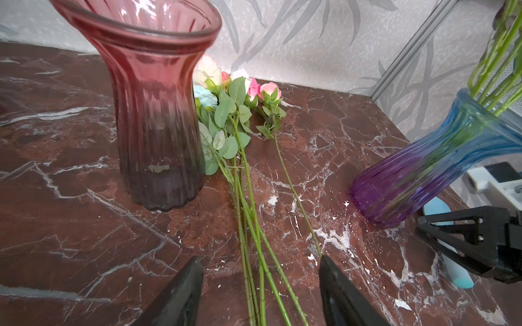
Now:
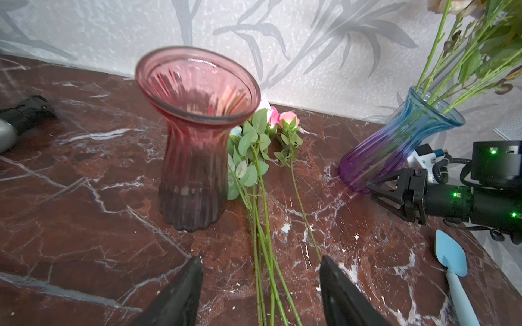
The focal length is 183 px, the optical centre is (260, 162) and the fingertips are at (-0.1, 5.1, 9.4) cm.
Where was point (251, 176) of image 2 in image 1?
[231, 148]
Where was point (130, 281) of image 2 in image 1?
[95, 270]
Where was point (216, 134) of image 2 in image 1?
[170, 65]
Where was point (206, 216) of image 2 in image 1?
[181, 191]
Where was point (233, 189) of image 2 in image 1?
[212, 163]
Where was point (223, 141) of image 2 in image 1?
[184, 83]
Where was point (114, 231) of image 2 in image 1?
[72, 217]
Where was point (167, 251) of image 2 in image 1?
[138, 234]
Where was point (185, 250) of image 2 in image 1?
[160, 231]
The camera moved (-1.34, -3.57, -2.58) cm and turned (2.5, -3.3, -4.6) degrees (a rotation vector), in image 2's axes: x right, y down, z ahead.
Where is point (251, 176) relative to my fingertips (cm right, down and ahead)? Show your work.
In image 1: (231, 148)
Lens distortion: small, but non-square pixels can throw off triangulation
Depth by eye: about 33.3 cm
Right of the camera: about -1.5 cm
Down from the camera: about 2.3 cm
From the fingertips = (right, down, depth) - fingertips = (-1.5, 2.3, 33.3) - (-0.1, 5.1, 9.4) = (-1.4, -2.8, 23.9) cm
Is that point where the fingertips would close? no
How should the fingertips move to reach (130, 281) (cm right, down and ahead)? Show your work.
In image 1: (95, 270)
Lens distortion: small
Corrected for the turn = (95, 270) rotated by (-2.5, 3.3, 4.6) degrees = (101, 262)
Parallax in x = 101 - 130 = -29 px
Pixels from centre = 101 - 260 = -159 px
Depth = (focal length * move right - pixels from centre * move ahead) / parallax = (183 * (-1.34) - (-159) * (-2.58)) / (-29) = (-245.22 - 410.22) / (-29) = -655.44 / (-29) = 22.6 cm
Right of the camera: about -16.1 cm
Down from the camera: about 13.8 cm
From the fingertips = (right, down, depth) - fingertips = (-16.1, 13.8, 22.6) - (-0.1, 5.1, 9.4) = (-16.0, 8.7, 13.2) cm
Is that point where the fingertips would close? no
